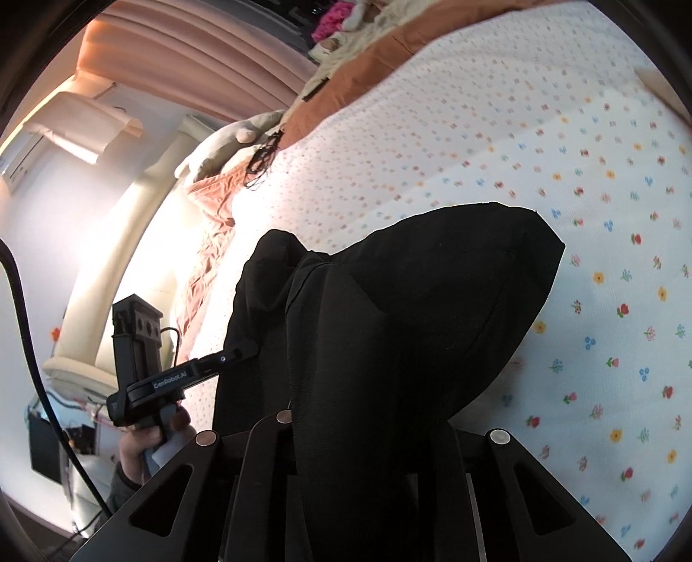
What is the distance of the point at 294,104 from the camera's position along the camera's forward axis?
3.228ft

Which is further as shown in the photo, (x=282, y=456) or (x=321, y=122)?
(x=321, y=122)

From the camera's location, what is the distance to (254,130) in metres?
1.005

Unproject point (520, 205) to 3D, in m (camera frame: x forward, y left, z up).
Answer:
(0.151, -0.120, 0.064)

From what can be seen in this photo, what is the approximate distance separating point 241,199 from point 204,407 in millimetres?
695

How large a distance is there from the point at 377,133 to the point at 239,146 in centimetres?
92.4

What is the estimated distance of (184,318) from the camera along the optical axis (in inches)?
36.31

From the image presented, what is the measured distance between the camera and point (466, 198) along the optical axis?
196mm

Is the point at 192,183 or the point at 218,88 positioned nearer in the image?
the point at 192,183

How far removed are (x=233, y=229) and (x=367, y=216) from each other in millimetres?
828

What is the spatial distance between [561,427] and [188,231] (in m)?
1.458

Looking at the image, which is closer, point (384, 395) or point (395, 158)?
point (384, 395)

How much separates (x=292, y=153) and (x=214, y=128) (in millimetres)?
1290

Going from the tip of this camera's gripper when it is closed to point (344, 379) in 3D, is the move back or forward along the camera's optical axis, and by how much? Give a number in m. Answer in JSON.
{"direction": "back", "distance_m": 0.062}

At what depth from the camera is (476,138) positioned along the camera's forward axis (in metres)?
0.211

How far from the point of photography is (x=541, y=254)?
0.332ft

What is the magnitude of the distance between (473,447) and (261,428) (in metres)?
0.066

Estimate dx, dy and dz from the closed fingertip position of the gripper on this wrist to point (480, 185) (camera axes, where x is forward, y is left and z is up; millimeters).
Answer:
(58, -106, 129)

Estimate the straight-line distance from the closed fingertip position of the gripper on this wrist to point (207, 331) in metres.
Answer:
0.646

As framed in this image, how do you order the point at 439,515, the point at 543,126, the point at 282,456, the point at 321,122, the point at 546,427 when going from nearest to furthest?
the point at 439,515 → the point at 282,456 → the point at 546,427 → the point at 543,126 → the point at 321,122

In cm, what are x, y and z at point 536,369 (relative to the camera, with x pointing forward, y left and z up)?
(11.3, -9.9, -3.8)

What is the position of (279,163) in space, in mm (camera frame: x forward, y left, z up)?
(701, 214, 400)

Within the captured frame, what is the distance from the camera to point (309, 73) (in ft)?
3.486

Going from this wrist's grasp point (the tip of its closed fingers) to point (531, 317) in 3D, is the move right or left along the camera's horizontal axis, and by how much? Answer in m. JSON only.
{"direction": "right", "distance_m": 0.084}

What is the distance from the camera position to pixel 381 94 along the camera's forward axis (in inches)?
17.20

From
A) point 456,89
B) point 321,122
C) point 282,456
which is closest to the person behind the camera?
point 282,456

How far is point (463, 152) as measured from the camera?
0.219 m
